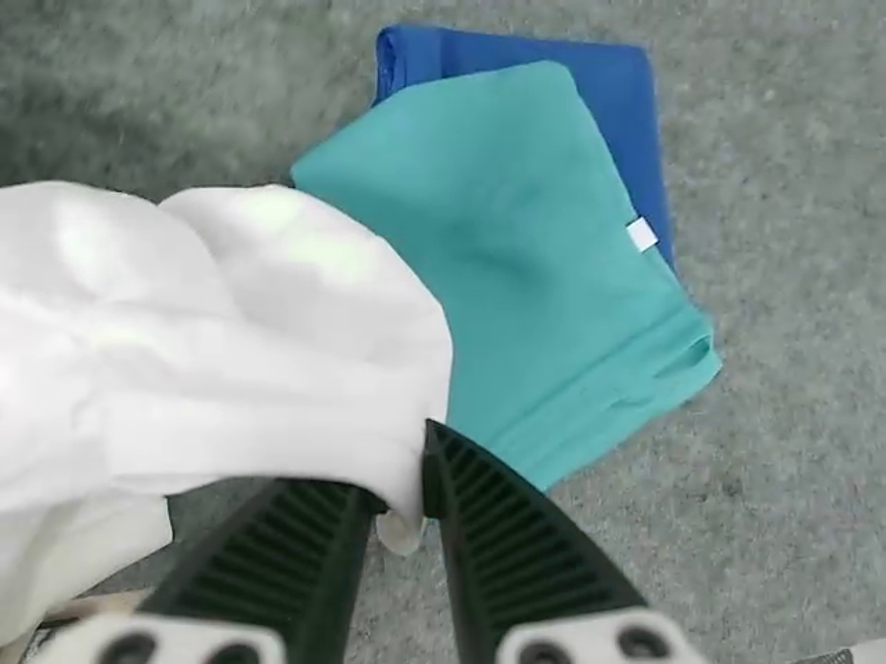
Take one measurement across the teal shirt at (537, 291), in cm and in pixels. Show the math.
True size ≈ 17.1 cm
Opposite edges: (407, 87), (628, 435)
Apparent size = sqrt((628 - 407)^2 + (435 - 87)^2) = 412 px
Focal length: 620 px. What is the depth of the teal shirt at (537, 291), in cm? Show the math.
Distance = focal length * true size / apparent size = 620 * 17.1 / 412 = 25.7 cm
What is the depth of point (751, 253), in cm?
35.0
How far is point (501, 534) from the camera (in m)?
0.099
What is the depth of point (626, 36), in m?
0.330
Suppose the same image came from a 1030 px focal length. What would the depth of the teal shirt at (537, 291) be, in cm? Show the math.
Distance = focal length * true size / apparent size = 1030 * 17.1 / 412 = 42.8 cm
